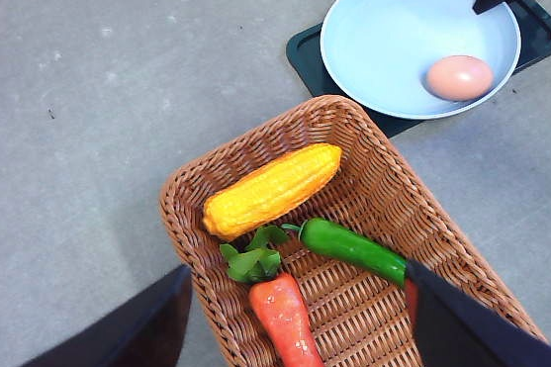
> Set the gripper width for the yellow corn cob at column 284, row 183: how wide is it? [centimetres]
~4.5 cm
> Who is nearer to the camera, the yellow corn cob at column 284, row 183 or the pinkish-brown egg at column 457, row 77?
The yellow corn cob
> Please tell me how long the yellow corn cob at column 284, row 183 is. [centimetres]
~13.6 cm
